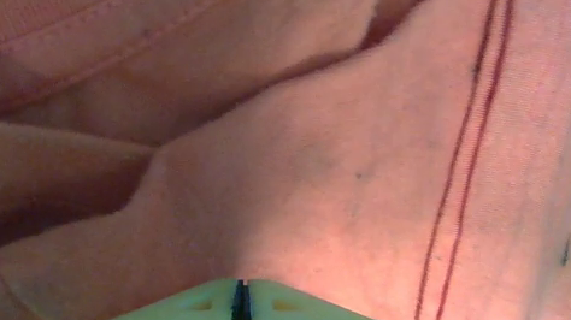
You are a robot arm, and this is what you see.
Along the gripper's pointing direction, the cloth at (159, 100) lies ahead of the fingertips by 1.4cm.
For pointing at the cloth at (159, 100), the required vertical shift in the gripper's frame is up.
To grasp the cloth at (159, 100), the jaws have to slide left.
